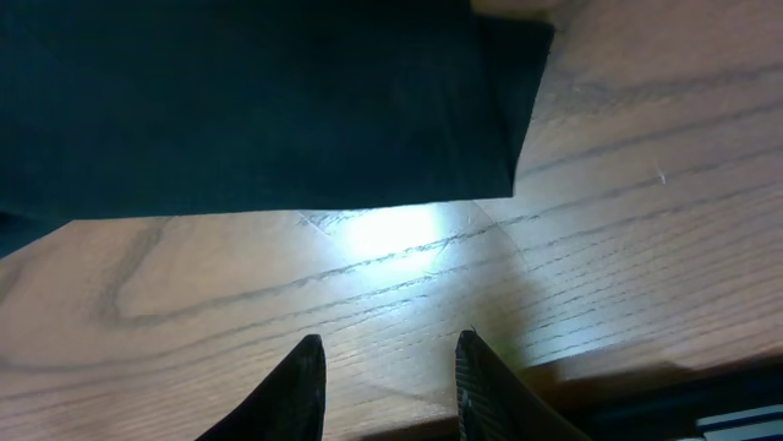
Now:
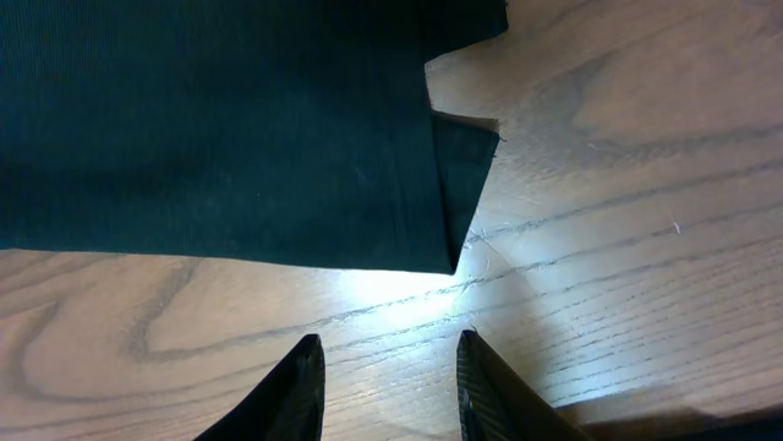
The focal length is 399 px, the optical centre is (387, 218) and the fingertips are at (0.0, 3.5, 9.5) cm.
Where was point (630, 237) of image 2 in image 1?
[614, 188]
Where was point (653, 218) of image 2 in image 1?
[638, 168]
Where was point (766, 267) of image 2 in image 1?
[748, 218]
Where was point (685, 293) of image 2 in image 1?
[668, 246]
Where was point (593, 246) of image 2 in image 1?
[577, 199]
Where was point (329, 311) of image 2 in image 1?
[306, 272]
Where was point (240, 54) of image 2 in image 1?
out of view
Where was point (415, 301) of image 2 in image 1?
[394, 259]
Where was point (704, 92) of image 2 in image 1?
[695, 30]
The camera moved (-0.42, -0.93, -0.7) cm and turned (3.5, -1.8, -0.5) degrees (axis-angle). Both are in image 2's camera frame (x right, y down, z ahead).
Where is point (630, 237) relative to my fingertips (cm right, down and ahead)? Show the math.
Match in image 1: (614, 188)
Lens distortion: small
Without the rotation = (614, 188) rotated by (-3.5, 1.8, 0.5) degrees = (630, 214)
Disparity in y = 214 - 237 = -23 px
Pixels from centre = 214 - 218 = -4 px
Depth = (focal length * move down - pixels from centre * move ahead) / disparity = (399 * (-0.93) - (-4) * (-0.7)) / (-23) = (-371.07 - 2.8) / (-23) = -373.87 / (-23) = 16.3 cm
Right of the camera = (x - centre x) * depth / focal length = (630 - 387) * 16.3 / 399 = 9.9 cm
Down from the camera = (y - centre y) * depth / focal length = (237 - 218) * 16.3 / 399 = 0.8 cm
Offset = (right, down, depth) - fingertips = (9.9, 0.8, 16.3) - (0.0, 3.5, 9.5) = (9.9, -2.7, 6.8) cm
Would closing now pinch that exact spot? no
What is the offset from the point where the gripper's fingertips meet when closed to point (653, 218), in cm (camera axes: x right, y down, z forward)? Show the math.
Match in image 1: (638, 168)
Lens distortion: small
Without the rotation = (638, 168) rotated by (-3.5, 1.8, 0.5) degrees = (655, 194)
Disparity in y = 194 - 218 = -24 px
Pixels from centre = 194 - 218 = -24 px
Depth = (focal length * move down - pixels from centre * move ahead) / disparity = (399 * (-0.93) - (-24) * (-0.7)) / (-24) = (-371.07 - 16.8) / (-24) = -387.87 / (-24) = 16.2 cm
Right of the camera = (x - centre x) * depth / focal length = (653 - 387) * 16.2 / 399 = 10.8 cm
Down from the camera = (y - centre y) * depth / focal length = (218 - 218) * 16.2 / 399 = 0.0 cm
Offset = (right, down, depth) - fingertips = (10.8, 0.0, 16.2) - (0.0, 3.5, 9.5) = (10.8, -3.5, 6.7) cm
Would closing now pinch that exact spot? no
